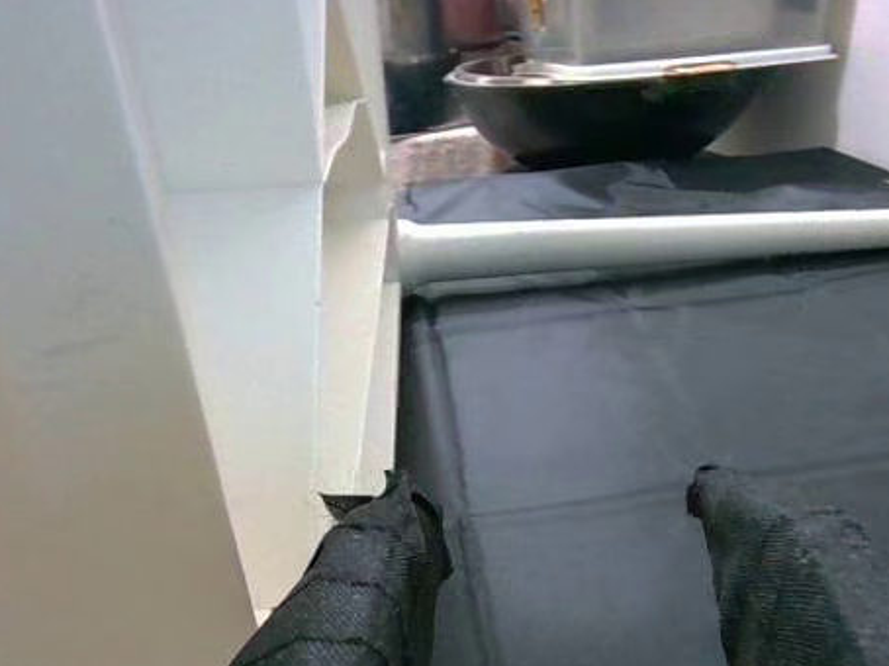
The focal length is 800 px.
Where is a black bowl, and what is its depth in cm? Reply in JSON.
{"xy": [547, 124], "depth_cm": 87.9}
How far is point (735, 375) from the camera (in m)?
0.45
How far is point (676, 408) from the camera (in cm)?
41.7
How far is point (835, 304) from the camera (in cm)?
53.4
